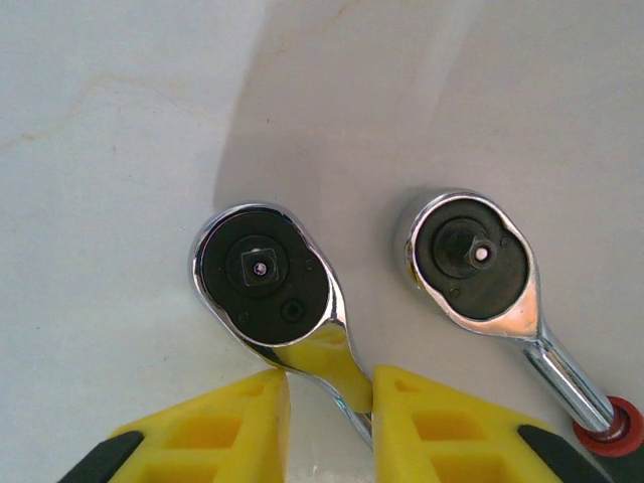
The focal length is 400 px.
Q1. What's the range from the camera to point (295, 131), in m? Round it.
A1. Maybe 0.09 m.

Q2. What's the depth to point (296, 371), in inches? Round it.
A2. Approximately 3 in.

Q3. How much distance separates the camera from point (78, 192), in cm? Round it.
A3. Somewhere near 9 cm.

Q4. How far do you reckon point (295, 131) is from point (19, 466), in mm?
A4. That's roughly 105 mm.

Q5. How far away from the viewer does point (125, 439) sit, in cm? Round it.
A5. Somewhere near 6 cm.

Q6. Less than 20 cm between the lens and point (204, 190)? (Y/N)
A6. Y

